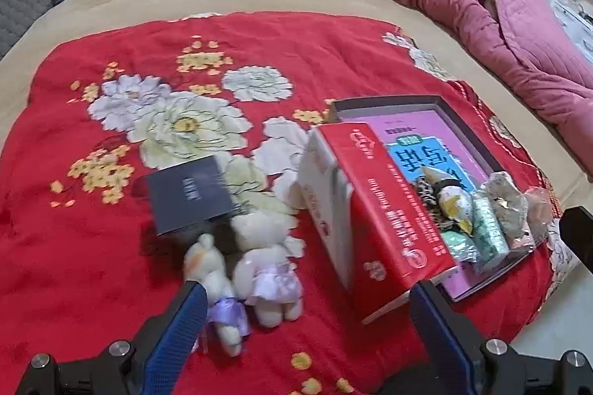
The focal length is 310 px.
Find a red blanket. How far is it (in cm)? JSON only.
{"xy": [67, 272], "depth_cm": 23.6}
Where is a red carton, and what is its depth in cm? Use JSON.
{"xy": [383, 243], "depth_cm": 23.5}
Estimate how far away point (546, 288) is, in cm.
35.8
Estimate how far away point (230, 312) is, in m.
0.217
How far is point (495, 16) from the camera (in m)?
0.739
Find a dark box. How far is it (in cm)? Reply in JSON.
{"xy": [189, 196], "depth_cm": 25.8}
